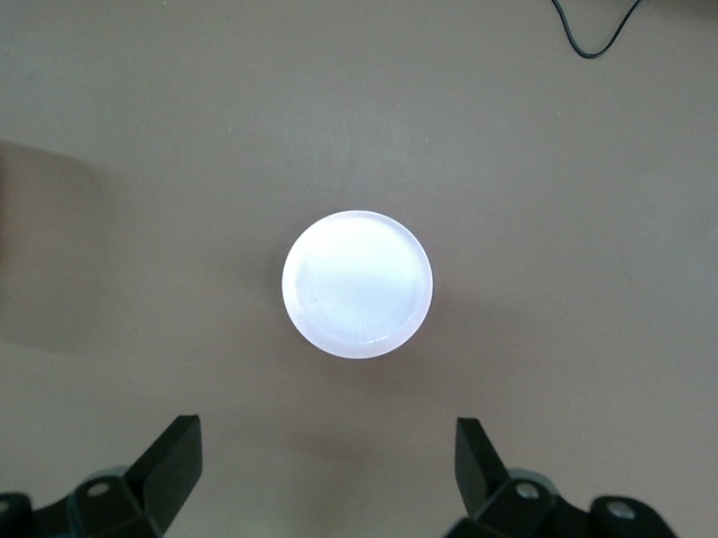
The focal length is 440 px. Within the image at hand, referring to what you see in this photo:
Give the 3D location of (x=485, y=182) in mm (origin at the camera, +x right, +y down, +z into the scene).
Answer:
(151, -109, 531)

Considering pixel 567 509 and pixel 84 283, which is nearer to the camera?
pixel 567 509

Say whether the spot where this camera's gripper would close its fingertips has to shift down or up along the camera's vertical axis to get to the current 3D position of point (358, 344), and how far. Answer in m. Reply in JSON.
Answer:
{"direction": "down", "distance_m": 0.035}

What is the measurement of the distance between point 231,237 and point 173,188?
0.094 metres

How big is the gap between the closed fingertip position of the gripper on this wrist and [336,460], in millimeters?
469

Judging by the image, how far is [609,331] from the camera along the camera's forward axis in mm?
553

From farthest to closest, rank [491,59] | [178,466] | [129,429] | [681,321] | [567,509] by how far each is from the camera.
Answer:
[129,429]
[681,321]
[491,59]
[178,466]
[567,509]

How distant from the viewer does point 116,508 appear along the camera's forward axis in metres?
0.100

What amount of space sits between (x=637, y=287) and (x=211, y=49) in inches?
23.73

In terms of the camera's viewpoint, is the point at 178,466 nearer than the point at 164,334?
Yes

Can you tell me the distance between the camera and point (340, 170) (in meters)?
0.534

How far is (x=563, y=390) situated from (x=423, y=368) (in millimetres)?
187

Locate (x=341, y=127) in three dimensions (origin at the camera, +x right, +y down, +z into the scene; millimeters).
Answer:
(-25, -175, 526)

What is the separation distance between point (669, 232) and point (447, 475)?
0.424 m

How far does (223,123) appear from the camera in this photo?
529 mm

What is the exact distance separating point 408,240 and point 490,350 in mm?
180

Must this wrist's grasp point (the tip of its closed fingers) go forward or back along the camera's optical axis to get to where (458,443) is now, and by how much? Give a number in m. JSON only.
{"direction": "back", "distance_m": 0.021}

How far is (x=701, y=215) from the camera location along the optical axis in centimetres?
53.0

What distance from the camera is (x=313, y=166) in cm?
53.4

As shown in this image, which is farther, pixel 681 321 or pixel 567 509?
pixel 681 321

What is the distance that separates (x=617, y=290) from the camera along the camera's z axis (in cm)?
54.6

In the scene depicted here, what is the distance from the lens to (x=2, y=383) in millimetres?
585

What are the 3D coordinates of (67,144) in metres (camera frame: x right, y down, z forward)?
(-0.367, -0.159, 0.537)

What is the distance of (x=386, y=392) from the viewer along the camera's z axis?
573 millimetres

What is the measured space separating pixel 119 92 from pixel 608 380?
2.357 ft

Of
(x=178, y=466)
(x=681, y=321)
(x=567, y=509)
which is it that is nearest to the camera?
(x=567, y=509)

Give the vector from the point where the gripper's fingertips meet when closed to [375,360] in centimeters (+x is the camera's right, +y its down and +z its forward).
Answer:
(2.8, 5.7, 40.3)
